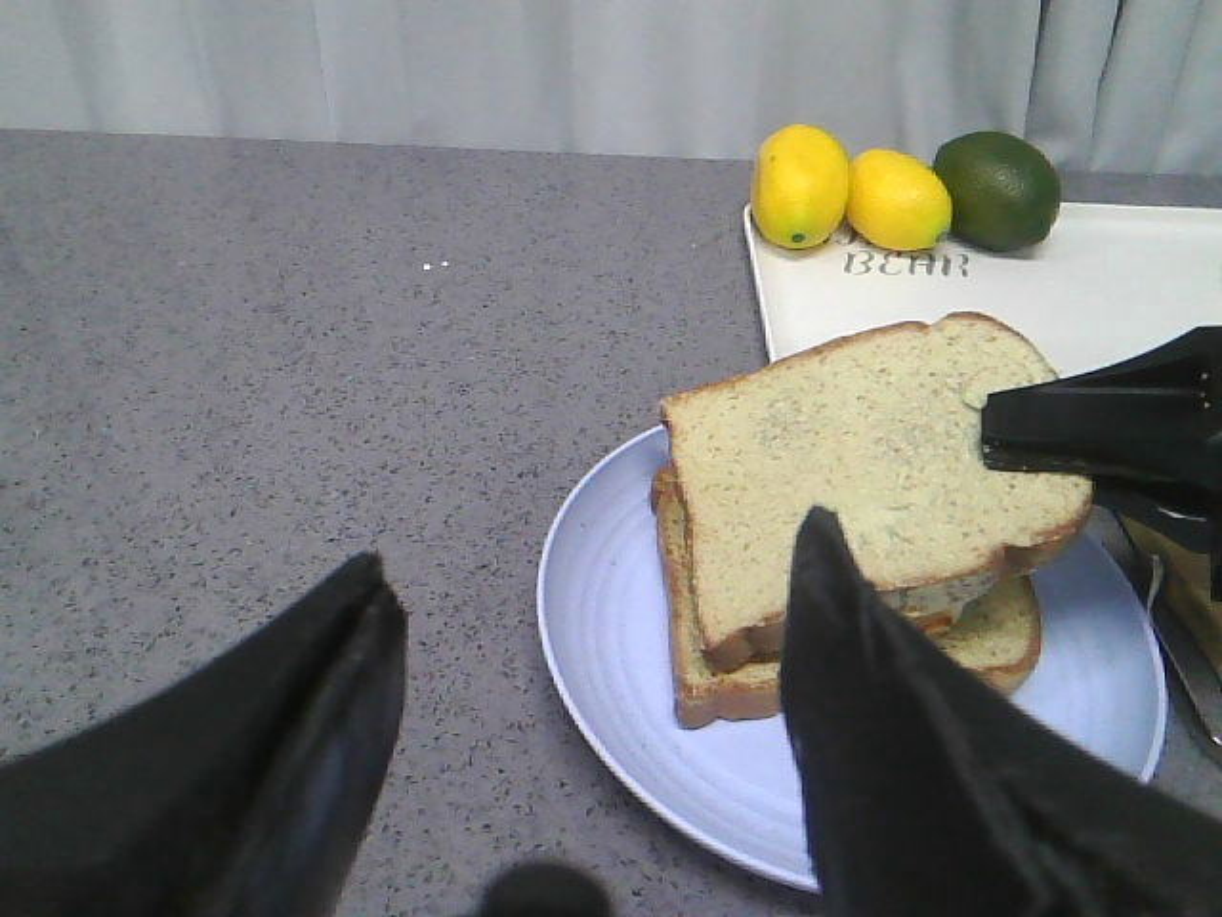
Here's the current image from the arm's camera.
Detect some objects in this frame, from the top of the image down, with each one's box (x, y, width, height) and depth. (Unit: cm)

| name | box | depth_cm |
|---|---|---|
| yellow lemon | [750, 124, 100, 126] | 57.8 |
| yellow lemon | [848, 149, 105, 101] | 58.2 |
| white plate | [743, 203, 479, 171] | 59.0 |
| white plate | [537, 428, 630, 462] | 32.1 |

